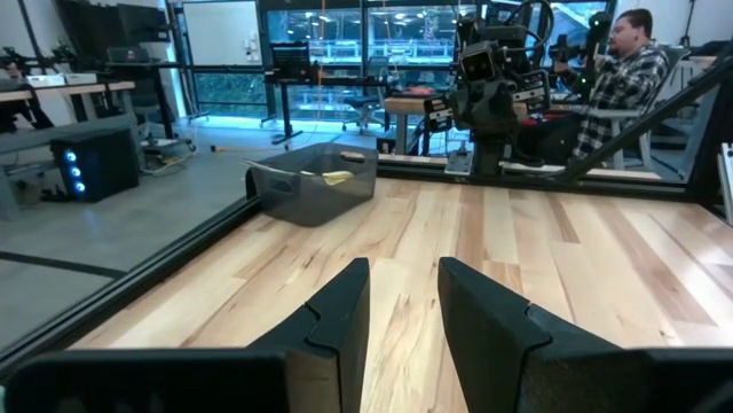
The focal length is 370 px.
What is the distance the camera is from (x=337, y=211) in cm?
59.4

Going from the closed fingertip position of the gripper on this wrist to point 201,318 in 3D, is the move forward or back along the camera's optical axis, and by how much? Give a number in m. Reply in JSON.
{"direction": "forward", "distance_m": 0.261}

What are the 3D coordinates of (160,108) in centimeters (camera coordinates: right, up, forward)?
(-224.9, 109.4, 396.2)

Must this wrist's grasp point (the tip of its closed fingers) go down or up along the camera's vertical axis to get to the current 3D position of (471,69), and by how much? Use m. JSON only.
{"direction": "up", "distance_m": 0.228}

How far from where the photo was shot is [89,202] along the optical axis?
9.586 feet

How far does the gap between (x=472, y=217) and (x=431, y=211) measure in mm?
67

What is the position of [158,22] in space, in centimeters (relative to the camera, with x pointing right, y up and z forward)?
(-213.0, 189.0, 370.1)

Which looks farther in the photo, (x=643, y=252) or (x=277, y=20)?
(x=277, y=20)

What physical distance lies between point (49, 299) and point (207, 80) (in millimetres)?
3817

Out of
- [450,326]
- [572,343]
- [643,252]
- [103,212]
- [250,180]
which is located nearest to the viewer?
[572,343]

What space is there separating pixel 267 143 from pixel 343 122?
962 mm

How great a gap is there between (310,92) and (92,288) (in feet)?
11.081

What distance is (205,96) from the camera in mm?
4955

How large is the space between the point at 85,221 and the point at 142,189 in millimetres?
651

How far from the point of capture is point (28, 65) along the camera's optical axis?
292.6 centimetres

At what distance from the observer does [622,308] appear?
378 millimetres

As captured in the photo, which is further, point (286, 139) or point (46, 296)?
point (286, 139)

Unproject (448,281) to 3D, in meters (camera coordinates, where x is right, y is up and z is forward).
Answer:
(0.020, -0.018, 0.094)

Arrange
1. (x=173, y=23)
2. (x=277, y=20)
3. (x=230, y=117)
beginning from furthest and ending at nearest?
(x=230, y=117) → (x=277, y=20) → (x=173, y=23)

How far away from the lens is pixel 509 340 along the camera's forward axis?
0.064 meters

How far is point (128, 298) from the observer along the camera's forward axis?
1.280ft

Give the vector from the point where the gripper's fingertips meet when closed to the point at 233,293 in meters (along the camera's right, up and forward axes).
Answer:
(-0.162, -0.072, 0.300)

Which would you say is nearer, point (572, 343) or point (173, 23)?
point (572, 343)

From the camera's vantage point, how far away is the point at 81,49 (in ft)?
10.972

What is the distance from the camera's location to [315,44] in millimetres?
4344

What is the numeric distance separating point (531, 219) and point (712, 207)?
0.318 metres

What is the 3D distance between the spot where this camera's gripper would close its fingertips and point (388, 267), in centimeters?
35.0
